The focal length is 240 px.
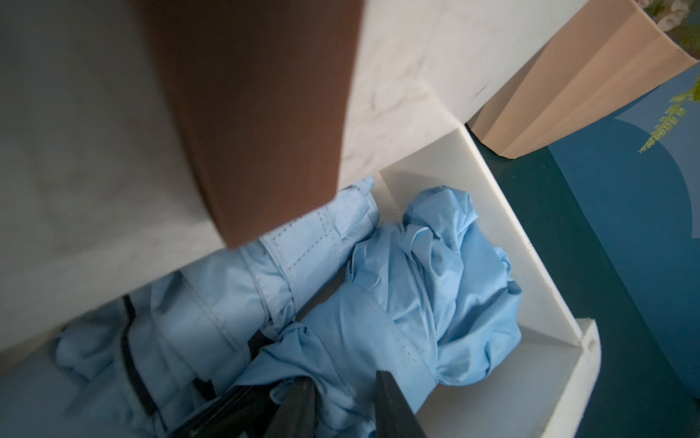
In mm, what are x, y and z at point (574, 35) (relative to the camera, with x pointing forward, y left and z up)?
(235, -219, 178)

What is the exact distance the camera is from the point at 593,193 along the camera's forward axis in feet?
1.407

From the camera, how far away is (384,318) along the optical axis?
97mm

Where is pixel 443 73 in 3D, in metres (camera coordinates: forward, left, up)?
(0.071, -0.029, 0.044)

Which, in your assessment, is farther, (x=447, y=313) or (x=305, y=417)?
(x=447, y=313)

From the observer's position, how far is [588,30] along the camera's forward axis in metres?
0.227

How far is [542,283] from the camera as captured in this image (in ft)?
0.398

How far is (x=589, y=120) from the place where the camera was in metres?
0.287

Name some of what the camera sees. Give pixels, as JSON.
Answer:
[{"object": "brown strap handle", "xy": [257, 114]}]

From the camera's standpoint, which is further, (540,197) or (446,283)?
(540,197)

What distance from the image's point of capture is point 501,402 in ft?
0.389

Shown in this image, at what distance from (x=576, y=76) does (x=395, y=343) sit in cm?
32.7

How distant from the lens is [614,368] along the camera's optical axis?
0.327 metres

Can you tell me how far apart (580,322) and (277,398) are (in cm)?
15.5

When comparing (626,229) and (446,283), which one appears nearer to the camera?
(446,283)

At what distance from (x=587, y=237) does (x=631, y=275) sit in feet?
0.332

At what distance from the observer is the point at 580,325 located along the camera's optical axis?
12.7 cm

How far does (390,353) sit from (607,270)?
19.59 inches
